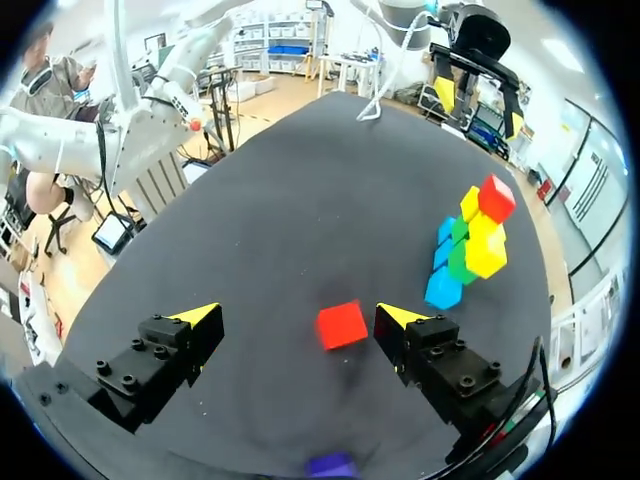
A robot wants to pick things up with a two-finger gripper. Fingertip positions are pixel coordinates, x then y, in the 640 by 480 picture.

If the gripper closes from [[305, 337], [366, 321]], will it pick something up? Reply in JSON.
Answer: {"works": true}

